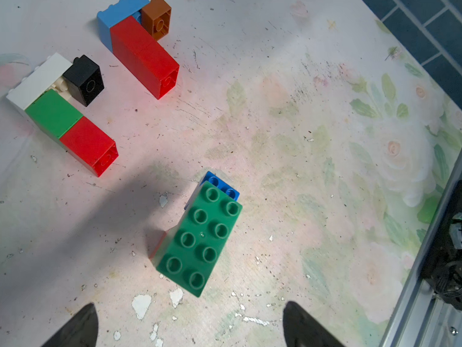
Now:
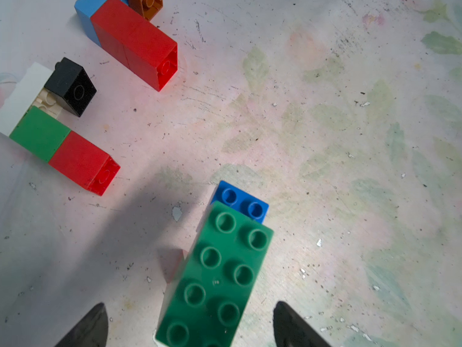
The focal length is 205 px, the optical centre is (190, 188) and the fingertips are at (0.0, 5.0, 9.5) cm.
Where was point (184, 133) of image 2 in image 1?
[176, 137]
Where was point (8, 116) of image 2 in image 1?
[25, 92]
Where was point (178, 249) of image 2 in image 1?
[161, 230]
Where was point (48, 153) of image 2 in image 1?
[60, 131]
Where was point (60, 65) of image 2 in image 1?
[79, 60]
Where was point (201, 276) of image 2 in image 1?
[192, 228]
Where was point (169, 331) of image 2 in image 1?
[169, 262]
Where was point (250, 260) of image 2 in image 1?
[226, 222]
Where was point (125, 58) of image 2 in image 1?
[133, 67]
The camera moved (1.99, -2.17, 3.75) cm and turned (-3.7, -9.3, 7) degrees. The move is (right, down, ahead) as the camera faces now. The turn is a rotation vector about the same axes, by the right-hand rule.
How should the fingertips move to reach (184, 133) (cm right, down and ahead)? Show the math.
In image 1: (176, 137)
Lens distortion: small
Without the rotation = (176, 137) rotated by (3.7, 9.3, -7) degrees = (202, 123)
Disparity in x = 202 - 184 = 18 px
Pixels from centre = 202 - 190 = 12 px
Depth = (focal length * move right - pixels from centre * move ahead) / disparity = (205 * 1.99 - 12 * 3.75) / 18 = (407.95 - 45) / 18 = 362.95 / 18 = 20.2 cm
Right of the camera ≈ -0.6 cm
Down from the camera ≈ -5.1 cm
From the fingertips = (right, down, depth) - fingertips = (-0.6, -5.1, 20.2) - (0.0, 5.0, 9.5) = (-0.6, -10.1, 10.7) cm
Between the fingers? no
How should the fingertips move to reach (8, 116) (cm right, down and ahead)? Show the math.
In image 1: (25, 92)
Lens distortion: small
Without the rotation = (25, 92) rotated by (3.7, 9.3, -7) degrees = (60, 105)
Disparity in x = 60 - 8 = 52 px
Pixels from centre = 60 - 190 = -130 px
Depth = (focal length * move right - pixels from centre * move ahead) / disparity = (205 * 1.99 - (-130) * 3.75) / 52 = (407.95 - (-487.5)) / 52 = 895.45 / 52 = 17.2 cm
Right of the camera ≈ -15.2 cm
Down from the camera ≈ -5.7 cm
From the fingertips = (right, down, depth) - fingertips = (-15.2, -5.7, 17.2) - (0.0, 5.0, 9.5) = (-15.2, -10.7, 7.7) cm
Between the fingers? no
